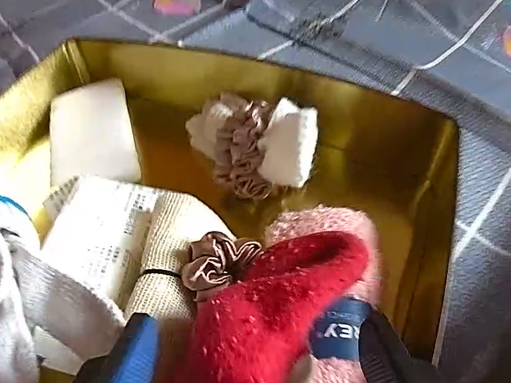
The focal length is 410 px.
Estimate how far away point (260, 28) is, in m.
0.347
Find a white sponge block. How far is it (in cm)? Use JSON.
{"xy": [92, 139], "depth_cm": 24.4}
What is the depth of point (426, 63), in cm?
31.1
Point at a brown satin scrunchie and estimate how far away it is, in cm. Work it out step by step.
Position in the image: (221, 259)
Edge pixels: (182, 280), (253, 239)
Size in the image = sqrt((253 - 182)^2 + (280 - 239)^2) = 82 px
Actual size ≈ 3.2 cm
Distance from the camera = focal length * actual size / size in the image = 410 * 3.2 / 82 = 16.0 cm
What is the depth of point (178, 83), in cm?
26.3
